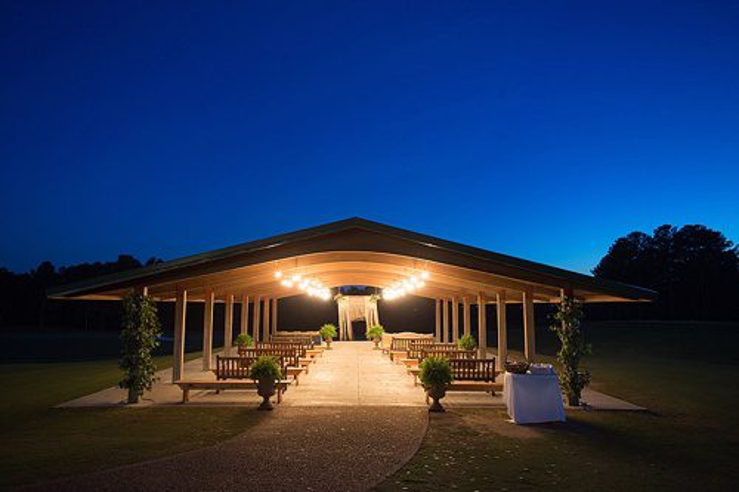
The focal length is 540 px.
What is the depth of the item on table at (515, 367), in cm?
874.2
